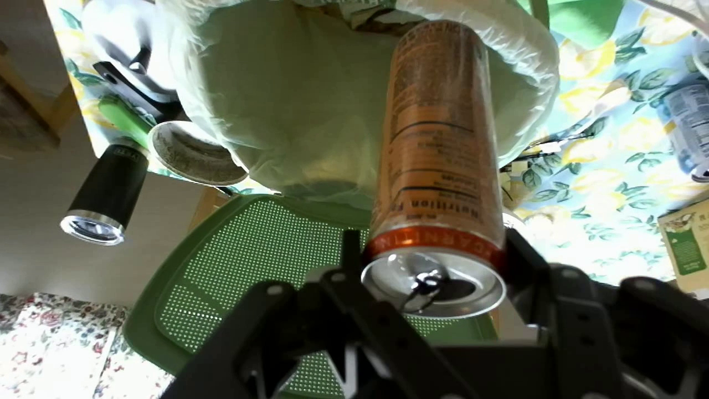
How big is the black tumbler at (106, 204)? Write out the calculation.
Real size ≈ 17.8 cm
Edges: (86, 240), (141, 146)
Apparent size = √((141 − 86)² + (240 − 146)²) = 109 px
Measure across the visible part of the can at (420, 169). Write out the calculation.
Real size ≈ 4.6 cm
Edges: (379, 170), (496, 168)
Apparent size = √((496 − 379)² + (170 − 168)²) = 117 px
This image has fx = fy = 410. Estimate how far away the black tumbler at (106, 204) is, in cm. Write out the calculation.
Depth = focal length × real size ÷ apparent size = 410 × 17.8 ÷ 109 = 67.0 cm
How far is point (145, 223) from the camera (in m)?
1.39
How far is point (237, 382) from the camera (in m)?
0.08
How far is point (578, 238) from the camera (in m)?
0.85
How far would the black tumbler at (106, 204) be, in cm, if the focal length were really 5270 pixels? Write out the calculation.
Depth = focal length × real size ÷ apparent size = 5270 × 17.8 ÷ 109 = 860.6 cm
